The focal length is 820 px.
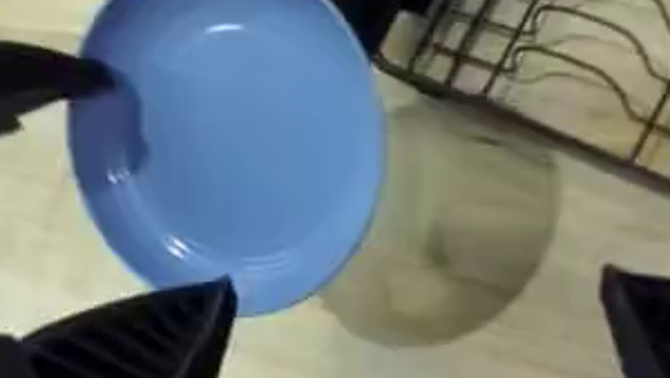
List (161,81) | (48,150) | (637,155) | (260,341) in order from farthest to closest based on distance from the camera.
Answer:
(48,150), (260,341), (637,155), (161,81)

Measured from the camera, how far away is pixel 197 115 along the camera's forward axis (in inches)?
16.64

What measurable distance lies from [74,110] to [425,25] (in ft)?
0.859

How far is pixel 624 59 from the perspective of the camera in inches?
19.63

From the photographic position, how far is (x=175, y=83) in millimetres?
425

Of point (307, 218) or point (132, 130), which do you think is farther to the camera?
point (132, 130)

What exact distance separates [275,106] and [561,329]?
0.216 metres

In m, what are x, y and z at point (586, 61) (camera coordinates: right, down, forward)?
(0.160, -0.081, 0.511)

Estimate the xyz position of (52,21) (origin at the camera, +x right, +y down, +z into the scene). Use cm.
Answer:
(-27.2, -16.2, 82.7)

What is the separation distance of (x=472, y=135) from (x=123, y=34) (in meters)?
0.234

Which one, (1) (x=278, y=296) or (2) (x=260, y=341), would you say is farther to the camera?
(2) (x=260, y=341)

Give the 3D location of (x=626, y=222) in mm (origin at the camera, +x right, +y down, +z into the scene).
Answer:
(172, 20, 470)

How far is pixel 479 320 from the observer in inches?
19.77

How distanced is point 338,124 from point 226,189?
0.075m

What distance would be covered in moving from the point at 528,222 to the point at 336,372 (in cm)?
16.3

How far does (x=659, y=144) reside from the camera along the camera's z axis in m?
0.472

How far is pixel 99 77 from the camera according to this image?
41.7cm

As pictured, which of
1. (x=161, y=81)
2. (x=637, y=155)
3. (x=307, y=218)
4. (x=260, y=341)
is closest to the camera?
(x=307, y=218)

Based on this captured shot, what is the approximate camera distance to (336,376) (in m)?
0.545

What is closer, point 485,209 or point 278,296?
point 278,296

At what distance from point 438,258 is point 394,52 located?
16.2 centimetres

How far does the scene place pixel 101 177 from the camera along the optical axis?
43.7 cm

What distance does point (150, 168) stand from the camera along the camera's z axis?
438 mm
